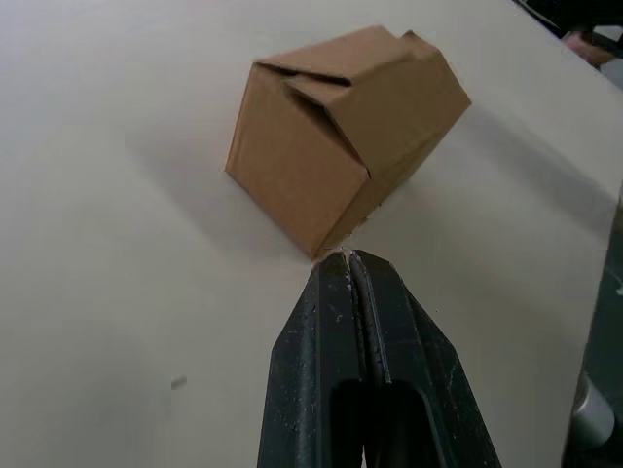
How far is point [534, 148] from me, looking through this camera? In millimeters, please. Leave out the unit.
=> 348
Out of the box at pixel [341, 136] and point [271, 200], which is closer in?
=> box at pixel [341, 136]
Say which is more distant from the camera: point [574, 205] or point [313, 159].
=> point [574, 205]
Find the distance between point [185, 199] and the camera. In millimeters, please. Leave out the unit.
=> 183
From where this photo was taken, how far away is point [185, 273]? In millimeters, please. Leave out the unit.
=> 163
The box at pixel [341, 136] from point [313, 159], distance? In millimeters, please. Leave out the unit.
=> 15
